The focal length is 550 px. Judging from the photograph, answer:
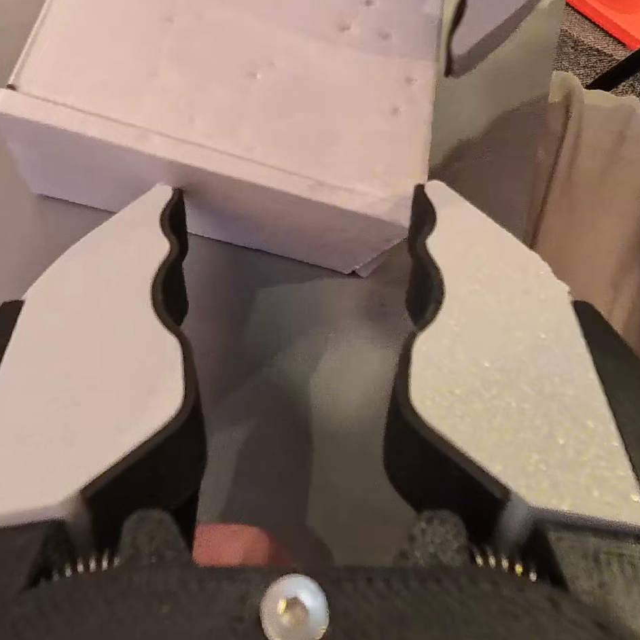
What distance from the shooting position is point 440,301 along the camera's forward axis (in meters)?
0.091

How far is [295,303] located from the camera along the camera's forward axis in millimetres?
181

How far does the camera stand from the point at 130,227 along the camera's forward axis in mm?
105

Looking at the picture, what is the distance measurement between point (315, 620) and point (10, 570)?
3.1 centimetres

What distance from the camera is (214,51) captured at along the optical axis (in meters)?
0.130

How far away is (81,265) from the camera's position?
95 mm

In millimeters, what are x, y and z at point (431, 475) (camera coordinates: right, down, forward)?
(14, 18, 74)

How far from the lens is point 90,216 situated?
164 millimetres

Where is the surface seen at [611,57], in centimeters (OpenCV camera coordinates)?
(71.8, -66.0, 128.4)

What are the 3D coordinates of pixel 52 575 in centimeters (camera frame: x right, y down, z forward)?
(-2.9, 2.7, 6.4)

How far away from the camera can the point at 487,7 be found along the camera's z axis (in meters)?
0.136

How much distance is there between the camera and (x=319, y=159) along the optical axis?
134mm

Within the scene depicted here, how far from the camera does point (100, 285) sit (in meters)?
0.092
